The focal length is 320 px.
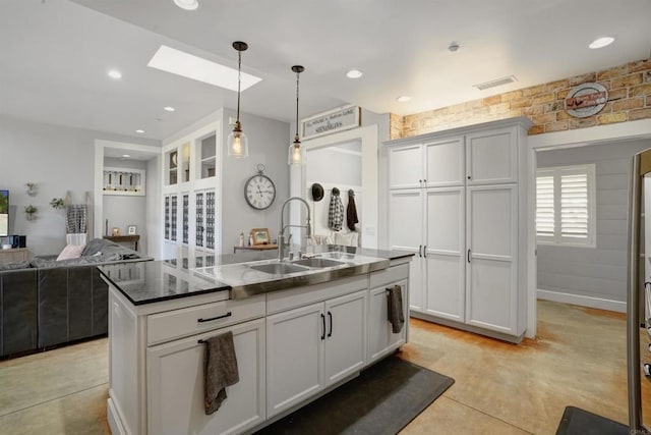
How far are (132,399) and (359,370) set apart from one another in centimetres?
154

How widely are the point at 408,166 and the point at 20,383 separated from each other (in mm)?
4183

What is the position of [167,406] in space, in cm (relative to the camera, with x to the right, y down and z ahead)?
(-74, 88, 148)

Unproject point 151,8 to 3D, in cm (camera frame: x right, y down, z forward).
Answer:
(-113, -135, 206)

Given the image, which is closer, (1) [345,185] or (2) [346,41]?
(2) [346,41]

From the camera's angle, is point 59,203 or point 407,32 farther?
point 59,203

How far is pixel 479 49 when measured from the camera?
8.77 ft

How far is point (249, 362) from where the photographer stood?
1765 mm

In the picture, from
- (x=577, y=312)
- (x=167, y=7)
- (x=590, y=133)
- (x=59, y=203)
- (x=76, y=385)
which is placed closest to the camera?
(x=167, y=7)

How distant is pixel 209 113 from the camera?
5.29 meters

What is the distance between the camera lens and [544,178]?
4906mm

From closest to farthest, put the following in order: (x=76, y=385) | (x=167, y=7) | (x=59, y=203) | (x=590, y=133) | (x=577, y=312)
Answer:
(x=167, y=7)
(x=76, y=385)
(x=590, y=133)
(x=577, y=312)
(x=59, y=203)

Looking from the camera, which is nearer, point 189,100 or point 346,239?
point 189,100

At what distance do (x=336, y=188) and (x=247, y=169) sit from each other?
185 centimetres

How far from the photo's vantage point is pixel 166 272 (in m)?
2.03

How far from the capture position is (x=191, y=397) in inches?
60.9

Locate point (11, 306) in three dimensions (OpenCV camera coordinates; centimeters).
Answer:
(-277, 78, 282)

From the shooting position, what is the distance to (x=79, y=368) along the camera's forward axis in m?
2.69

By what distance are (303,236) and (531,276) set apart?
126 inches

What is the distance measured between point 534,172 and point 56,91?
6134 millimetres

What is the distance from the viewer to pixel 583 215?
15.1ft

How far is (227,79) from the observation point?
401 cm

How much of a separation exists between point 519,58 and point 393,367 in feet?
9.62
